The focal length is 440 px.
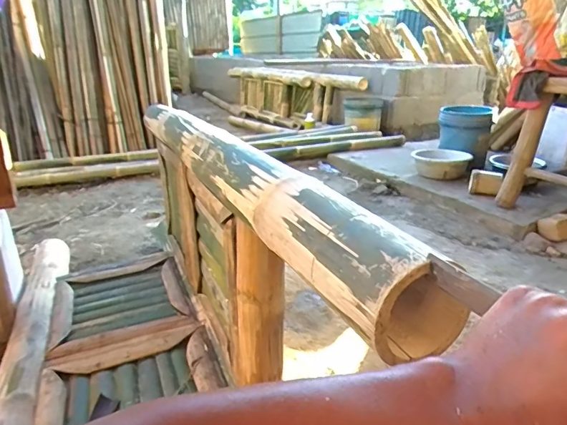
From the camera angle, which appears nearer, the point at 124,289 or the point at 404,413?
the point at 404,413

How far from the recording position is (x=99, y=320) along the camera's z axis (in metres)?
1.083

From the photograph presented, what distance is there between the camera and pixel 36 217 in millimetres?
2162

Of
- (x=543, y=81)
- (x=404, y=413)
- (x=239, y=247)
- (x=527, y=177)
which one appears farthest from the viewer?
(x=527, y=177)

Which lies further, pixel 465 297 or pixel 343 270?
pixel 343 270

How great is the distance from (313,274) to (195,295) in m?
0.748

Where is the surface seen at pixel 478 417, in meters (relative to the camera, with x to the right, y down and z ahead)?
(0.102, 0.107, 0.229)

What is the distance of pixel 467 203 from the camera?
214.3 cm

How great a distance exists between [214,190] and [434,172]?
1906mm

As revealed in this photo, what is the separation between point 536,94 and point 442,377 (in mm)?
1773

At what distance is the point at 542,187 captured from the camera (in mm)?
1972

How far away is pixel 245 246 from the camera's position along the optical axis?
2.142 ft

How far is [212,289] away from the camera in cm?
92.7

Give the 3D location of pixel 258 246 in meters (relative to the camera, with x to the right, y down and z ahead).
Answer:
(-0.036, 0.049, 0.632)

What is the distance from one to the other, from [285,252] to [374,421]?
0.830 feet

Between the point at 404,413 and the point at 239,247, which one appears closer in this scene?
the point at 404,413

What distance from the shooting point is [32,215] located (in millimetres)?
2159

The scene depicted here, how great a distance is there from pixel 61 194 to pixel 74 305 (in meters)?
1.552

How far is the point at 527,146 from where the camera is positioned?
1882mm

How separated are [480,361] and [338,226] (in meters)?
0.193

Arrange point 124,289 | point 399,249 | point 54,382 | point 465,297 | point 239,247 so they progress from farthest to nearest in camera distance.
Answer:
point 124,289, point 54,382, point 239,247, point 399,249, point 465,297

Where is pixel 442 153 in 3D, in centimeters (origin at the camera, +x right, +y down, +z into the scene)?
(85.1, -31.5, 233.4)

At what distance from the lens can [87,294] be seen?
120.3 cm
